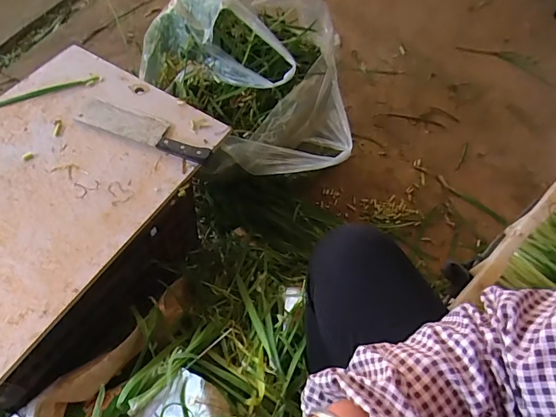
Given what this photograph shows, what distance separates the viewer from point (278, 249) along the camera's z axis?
99.5 centimetres

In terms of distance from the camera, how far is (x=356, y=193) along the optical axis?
118.5 cm

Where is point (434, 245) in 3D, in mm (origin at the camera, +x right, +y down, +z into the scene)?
(404, 96, 1114)

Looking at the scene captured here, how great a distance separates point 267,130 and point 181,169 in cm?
26.3

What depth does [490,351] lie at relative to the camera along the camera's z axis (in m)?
0.357

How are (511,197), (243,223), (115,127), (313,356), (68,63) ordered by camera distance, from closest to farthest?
(313,356) → (115,127) → (68,63) → (243,223) → (511,197)

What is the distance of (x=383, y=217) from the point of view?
1148 mm

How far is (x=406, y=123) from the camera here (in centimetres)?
140.2

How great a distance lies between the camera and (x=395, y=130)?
4.510ft

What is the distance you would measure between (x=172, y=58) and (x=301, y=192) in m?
0.478

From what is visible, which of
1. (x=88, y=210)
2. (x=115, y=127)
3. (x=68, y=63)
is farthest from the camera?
(x=68, y=63)

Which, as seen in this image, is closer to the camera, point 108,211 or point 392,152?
point 108,211

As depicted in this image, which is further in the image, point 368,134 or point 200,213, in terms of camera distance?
point 368,134

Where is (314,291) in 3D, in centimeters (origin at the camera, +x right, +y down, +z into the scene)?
(4.8, 11.2, 57.0)

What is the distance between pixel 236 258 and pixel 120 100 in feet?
1.327

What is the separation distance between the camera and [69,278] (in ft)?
1.991

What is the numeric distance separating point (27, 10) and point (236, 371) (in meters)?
1.581

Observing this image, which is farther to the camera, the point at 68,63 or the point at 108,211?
the point at 68,63

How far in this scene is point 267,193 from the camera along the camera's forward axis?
1005 millimetres

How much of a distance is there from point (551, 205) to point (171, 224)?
2.172 ft

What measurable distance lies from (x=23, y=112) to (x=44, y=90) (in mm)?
69

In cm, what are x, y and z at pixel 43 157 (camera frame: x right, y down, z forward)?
(-41.9, -9.1, 72.5)

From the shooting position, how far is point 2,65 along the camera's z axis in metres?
1.336
